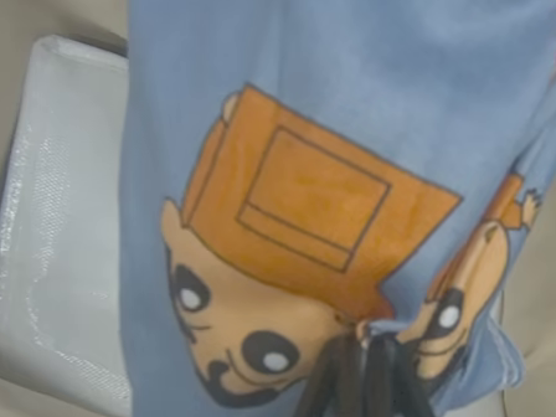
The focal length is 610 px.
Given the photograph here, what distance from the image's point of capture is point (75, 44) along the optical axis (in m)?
0.331

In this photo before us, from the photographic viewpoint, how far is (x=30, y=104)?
319mm

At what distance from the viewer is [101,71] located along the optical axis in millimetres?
336

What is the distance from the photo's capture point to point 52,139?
320 millimetres

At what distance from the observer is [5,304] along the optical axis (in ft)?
0.967

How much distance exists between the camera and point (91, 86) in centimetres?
33.2

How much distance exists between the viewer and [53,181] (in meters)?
0.317
